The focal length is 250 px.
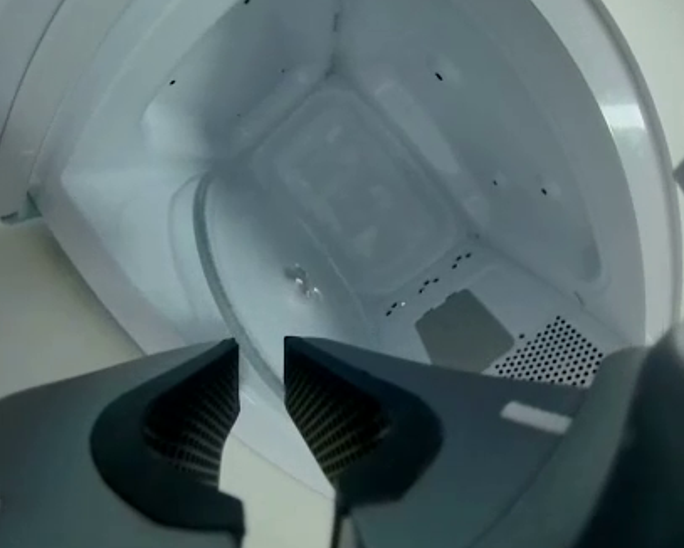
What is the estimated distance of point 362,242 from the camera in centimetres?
35.6

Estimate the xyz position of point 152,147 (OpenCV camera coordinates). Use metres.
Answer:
(-0.115, -0.077, 0.114)

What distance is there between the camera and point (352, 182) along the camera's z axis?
0.321 metres

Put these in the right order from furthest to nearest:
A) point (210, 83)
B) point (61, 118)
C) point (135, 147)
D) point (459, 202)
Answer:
1. point (459, 202)
2. point (210, 83)
3. point (135, 147)
4. point (61, 118)

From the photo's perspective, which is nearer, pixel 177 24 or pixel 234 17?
pixel 177 24

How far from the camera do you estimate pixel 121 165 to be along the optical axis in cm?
9.4

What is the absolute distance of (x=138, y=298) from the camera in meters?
0.089

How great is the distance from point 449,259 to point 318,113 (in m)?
0.262

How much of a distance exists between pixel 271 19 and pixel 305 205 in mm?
230

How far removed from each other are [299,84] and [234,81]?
10.6cm

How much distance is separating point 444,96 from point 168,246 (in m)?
0.240

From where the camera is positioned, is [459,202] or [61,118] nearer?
[61,118]

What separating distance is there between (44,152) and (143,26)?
0.072 metres

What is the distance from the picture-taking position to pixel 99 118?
0.194 feet

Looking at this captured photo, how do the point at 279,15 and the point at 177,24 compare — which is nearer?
the point at 177,24

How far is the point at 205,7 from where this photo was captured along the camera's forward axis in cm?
5.5

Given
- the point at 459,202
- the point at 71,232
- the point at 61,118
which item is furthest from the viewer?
the point at 459,202

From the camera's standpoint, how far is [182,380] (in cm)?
6.3

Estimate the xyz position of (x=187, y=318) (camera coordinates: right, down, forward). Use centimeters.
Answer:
(-7.1, 2.4, 10.7)

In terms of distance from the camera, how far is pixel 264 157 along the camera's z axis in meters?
0.290

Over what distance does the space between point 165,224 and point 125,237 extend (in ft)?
0.109

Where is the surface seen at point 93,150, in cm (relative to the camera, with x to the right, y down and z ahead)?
(-10.9, -5.2, 6.8)

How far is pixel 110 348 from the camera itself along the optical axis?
9.0 cm
